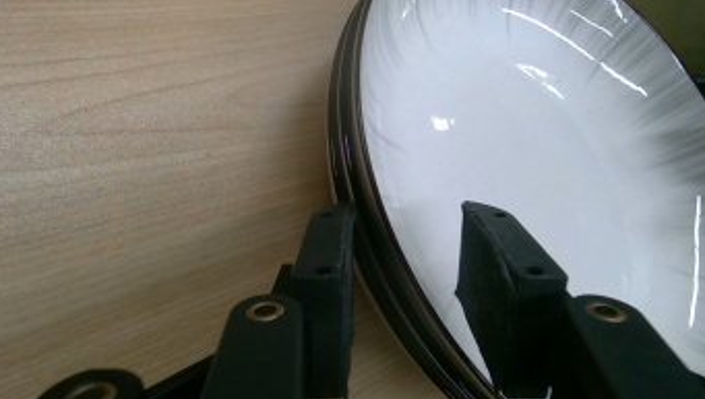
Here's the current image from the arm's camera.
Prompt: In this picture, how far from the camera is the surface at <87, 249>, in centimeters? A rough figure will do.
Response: Around 11 cm

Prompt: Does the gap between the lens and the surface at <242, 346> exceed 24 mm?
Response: Yes

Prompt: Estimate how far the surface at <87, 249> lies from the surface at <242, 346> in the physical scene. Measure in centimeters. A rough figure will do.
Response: Around 7 cm

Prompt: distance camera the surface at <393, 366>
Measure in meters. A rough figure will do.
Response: Around 0.14 m

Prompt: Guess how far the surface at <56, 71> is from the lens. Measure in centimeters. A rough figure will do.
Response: Around 12 cm

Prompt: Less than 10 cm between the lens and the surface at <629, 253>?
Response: No

